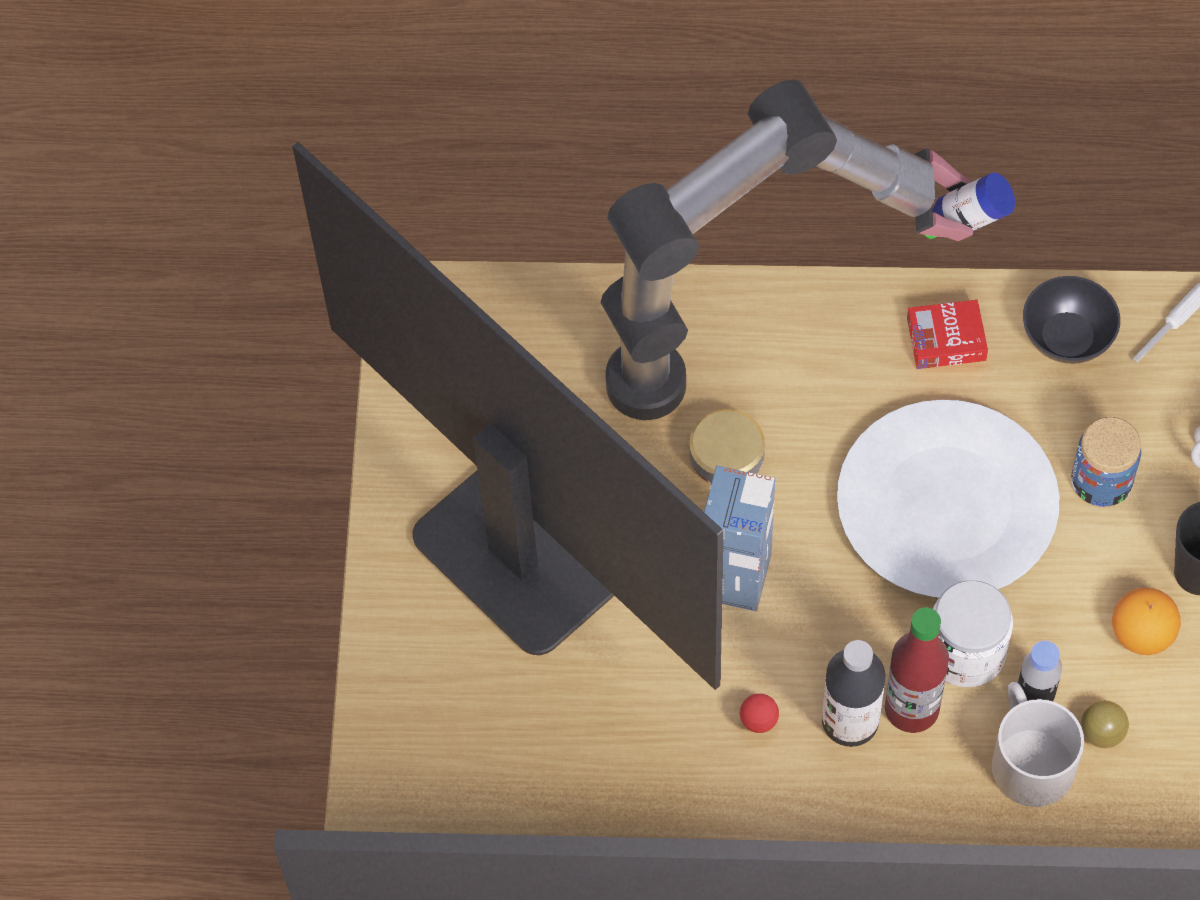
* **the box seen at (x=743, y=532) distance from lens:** 10.7 ft
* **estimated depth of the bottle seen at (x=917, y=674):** 10.6 ft
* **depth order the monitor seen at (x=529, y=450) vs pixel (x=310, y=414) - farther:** Pixel (x=310, y=414)
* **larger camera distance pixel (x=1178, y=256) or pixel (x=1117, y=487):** Pixel (x=1178, y=256)
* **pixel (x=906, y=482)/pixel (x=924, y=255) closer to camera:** Pixel (x=906, y=482)
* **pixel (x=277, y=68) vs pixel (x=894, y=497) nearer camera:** Pixel (x=894, y=497)
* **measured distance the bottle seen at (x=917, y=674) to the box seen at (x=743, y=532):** 0.8 ft
